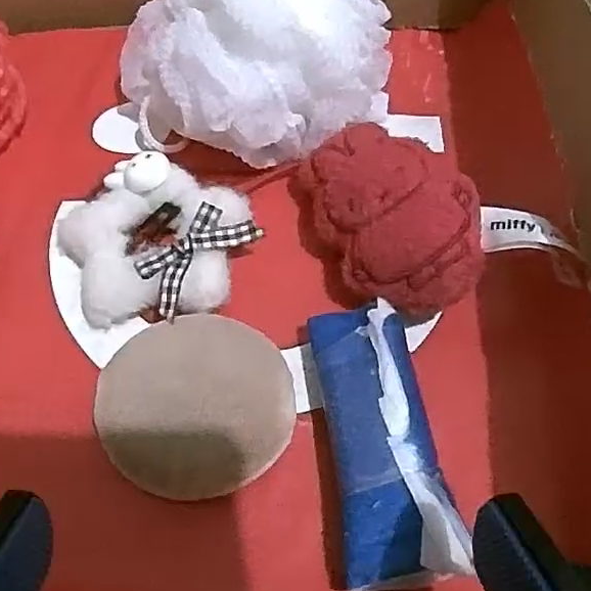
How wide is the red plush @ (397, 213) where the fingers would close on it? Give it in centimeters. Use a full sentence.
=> A gripper closing on the red plush @ (397, 213) needs an opening of about 4.2 centimetres.
